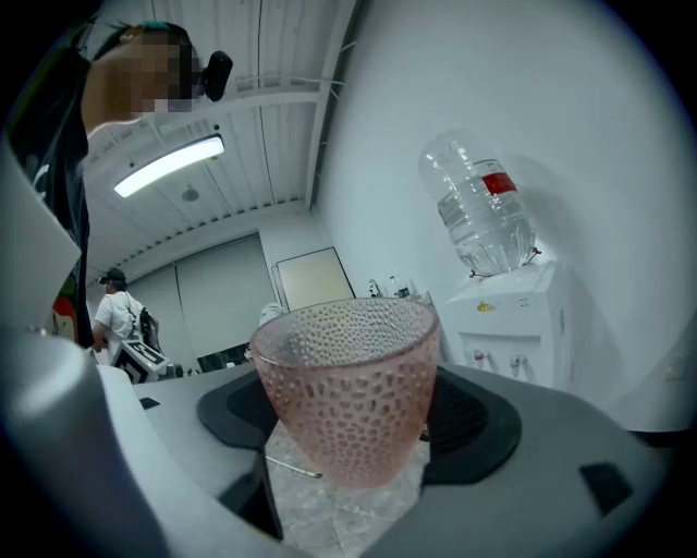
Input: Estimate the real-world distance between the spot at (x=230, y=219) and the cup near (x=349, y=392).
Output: 3.30 metres
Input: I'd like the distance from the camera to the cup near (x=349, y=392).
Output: 0.04 metres
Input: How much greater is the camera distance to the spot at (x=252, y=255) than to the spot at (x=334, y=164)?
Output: 0.94 metres
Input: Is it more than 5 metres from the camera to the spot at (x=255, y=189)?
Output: no
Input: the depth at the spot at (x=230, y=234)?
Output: 2.37 metres
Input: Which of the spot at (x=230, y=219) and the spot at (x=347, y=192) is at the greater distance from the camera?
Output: the spot at (x=230, y=219)
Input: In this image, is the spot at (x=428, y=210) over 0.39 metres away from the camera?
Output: yes
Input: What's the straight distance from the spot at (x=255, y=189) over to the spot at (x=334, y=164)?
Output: 1.34 metres
